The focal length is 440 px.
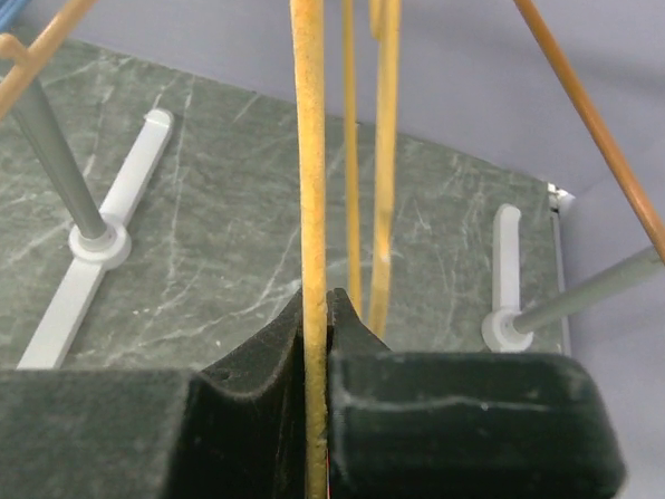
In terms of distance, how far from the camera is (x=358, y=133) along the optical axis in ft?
2.125

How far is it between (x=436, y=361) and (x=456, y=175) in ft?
2.167

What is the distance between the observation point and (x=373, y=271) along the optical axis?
552 mm

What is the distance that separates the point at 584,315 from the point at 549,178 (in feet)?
0.725

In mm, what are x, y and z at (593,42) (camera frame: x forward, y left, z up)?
(483, -296, 235)

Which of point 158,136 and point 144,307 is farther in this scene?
point 158,136

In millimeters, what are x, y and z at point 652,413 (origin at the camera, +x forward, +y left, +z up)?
(491, -364, -187)

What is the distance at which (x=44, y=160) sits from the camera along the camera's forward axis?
329 millimetres

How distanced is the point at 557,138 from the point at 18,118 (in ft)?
2.070

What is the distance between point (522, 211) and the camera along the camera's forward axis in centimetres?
66.4

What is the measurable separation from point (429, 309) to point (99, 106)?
19.50 inches

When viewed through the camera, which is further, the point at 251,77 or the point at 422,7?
the point at 251,77

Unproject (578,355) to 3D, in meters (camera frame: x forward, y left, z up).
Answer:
(0.616, -0.350, -0.151)

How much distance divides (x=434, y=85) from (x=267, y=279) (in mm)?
343

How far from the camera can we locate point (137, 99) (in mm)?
578

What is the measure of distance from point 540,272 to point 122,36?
667 millimetres

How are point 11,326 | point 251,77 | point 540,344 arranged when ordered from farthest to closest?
point 251,77, point 540,344, point 11,326

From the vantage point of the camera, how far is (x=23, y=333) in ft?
1.446

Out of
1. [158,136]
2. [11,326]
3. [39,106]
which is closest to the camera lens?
[39,106]

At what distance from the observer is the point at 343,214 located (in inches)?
22.99

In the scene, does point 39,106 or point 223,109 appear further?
point 223,109

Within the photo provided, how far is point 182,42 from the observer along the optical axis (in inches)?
22.90

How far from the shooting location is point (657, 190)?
55.8cm
